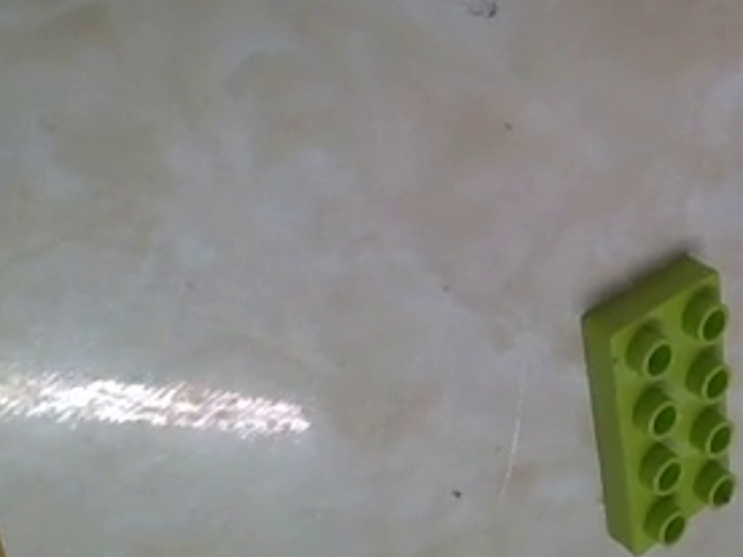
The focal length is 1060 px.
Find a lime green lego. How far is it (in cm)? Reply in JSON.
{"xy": [650, 337], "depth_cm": 21.4}
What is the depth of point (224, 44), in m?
0.153
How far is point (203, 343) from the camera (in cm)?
16.5
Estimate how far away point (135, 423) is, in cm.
16.2
